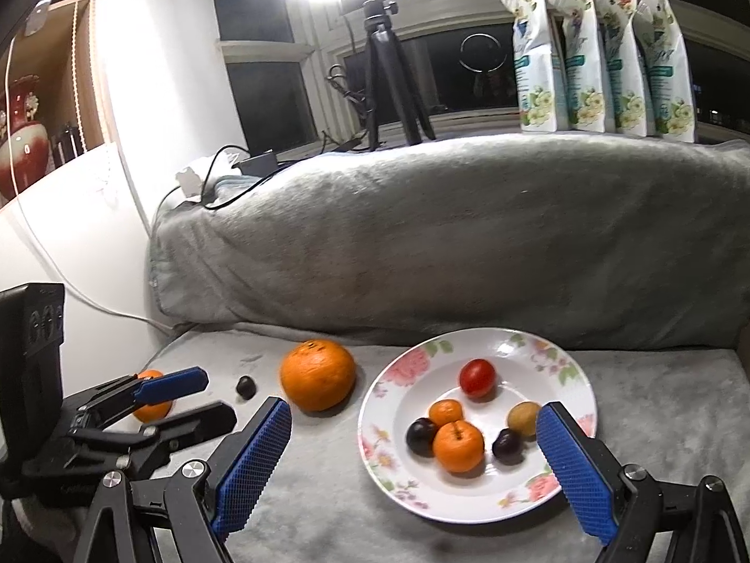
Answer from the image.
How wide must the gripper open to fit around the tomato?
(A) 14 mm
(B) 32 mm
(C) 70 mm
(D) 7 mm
B

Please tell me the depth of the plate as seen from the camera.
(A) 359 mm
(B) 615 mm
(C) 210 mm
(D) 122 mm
C

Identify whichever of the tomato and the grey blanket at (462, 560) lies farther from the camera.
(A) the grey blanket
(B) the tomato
B

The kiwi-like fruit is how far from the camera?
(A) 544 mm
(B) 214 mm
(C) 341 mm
B

